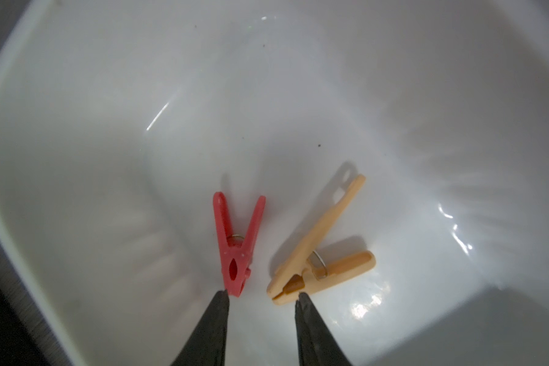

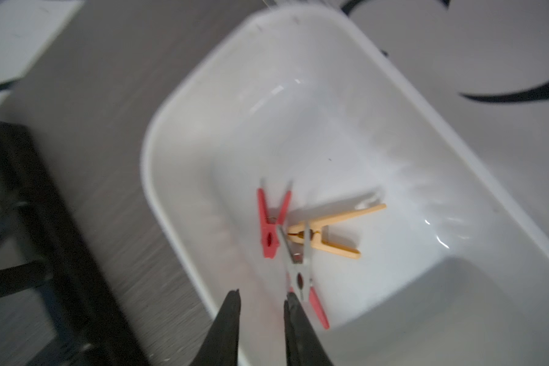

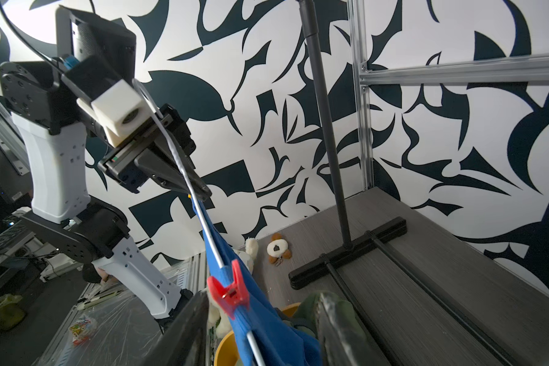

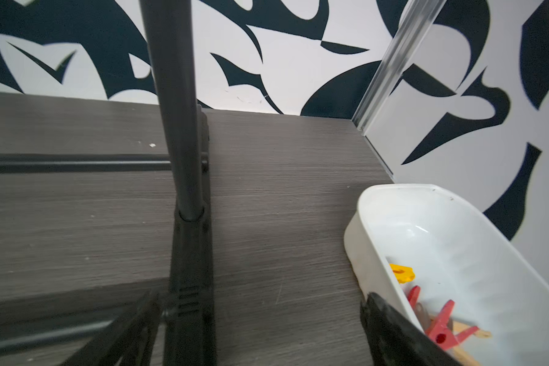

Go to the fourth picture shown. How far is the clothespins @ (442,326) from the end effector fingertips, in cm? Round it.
21 centimetres
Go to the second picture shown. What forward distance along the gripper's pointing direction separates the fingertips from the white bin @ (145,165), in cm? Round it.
7 centimetres
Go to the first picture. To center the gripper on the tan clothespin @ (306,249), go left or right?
Right
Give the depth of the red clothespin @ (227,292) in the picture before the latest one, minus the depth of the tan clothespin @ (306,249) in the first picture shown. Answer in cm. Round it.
2 centimetres
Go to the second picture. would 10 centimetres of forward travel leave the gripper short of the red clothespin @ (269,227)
No
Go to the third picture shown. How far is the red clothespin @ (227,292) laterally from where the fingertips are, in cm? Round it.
Left by 3 centimetres
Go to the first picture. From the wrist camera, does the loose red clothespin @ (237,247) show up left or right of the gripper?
Left
